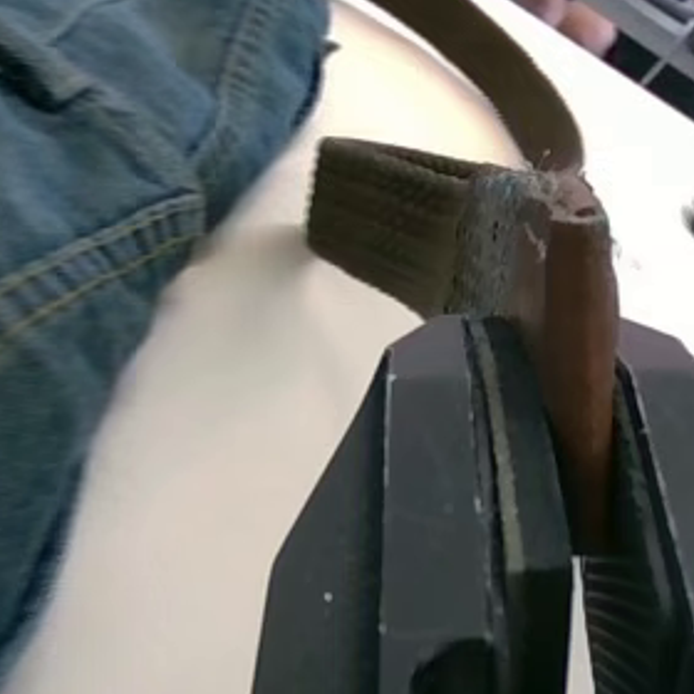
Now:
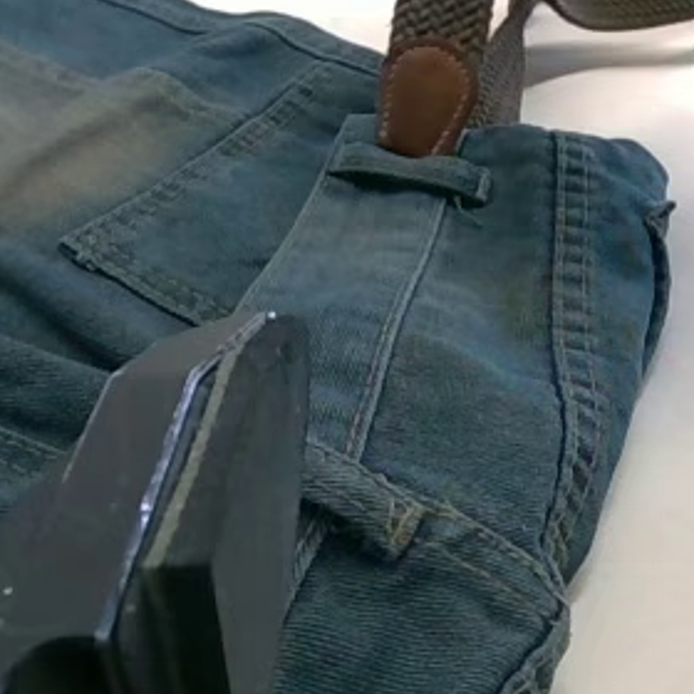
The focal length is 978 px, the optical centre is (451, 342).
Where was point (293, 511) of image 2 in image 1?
on the gripper
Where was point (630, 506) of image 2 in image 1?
hidden
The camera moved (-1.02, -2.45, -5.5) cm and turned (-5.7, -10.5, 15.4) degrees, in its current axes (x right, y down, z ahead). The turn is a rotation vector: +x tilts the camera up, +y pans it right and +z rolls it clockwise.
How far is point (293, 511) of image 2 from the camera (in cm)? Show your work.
In image 1: it moves with the camera, so can't triangulate
Depth by eye ≈ 8.5 cm
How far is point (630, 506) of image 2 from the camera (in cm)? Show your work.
In image 1: hidden, so can't triangulate
Depth by eye ≈ 25.5 cm
